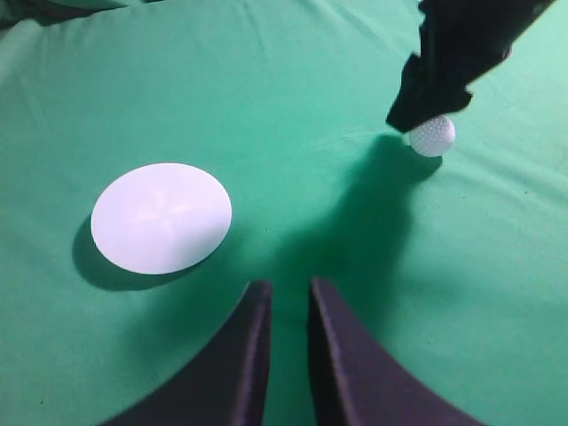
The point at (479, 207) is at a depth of 37.5 cm.
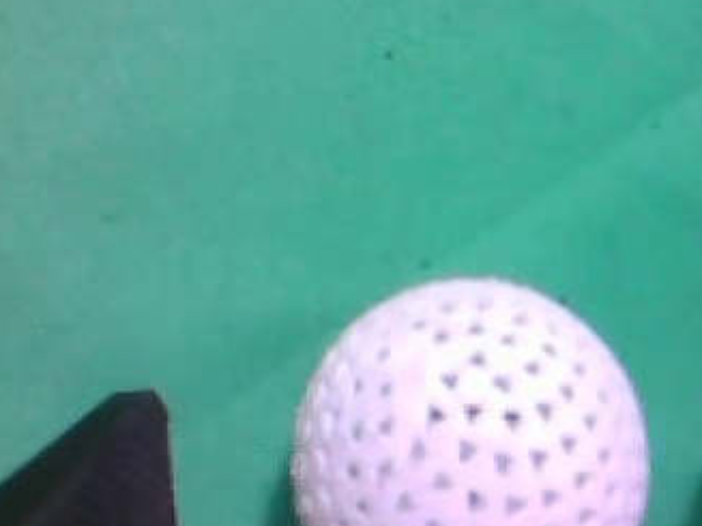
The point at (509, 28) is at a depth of 14.2 cm.
